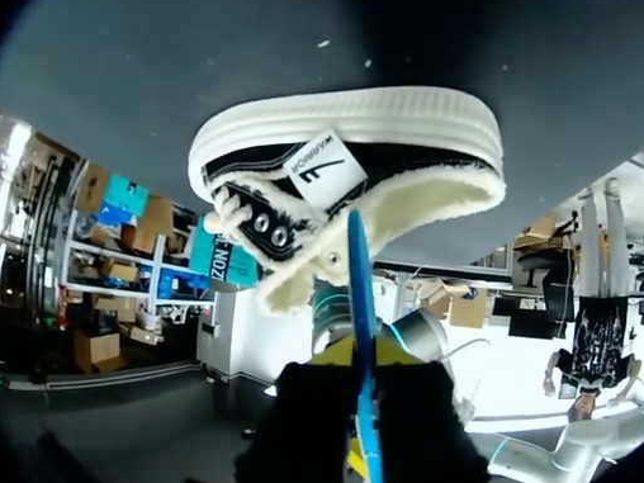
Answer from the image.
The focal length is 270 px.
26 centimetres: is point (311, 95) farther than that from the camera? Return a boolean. false
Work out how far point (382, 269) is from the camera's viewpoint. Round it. 148 centimetres
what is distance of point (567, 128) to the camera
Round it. 10 centimetres
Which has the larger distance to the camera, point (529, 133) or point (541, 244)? point (541, 244)
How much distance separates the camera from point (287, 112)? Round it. 15 centimetres
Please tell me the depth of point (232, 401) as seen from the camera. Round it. 339 centimetres
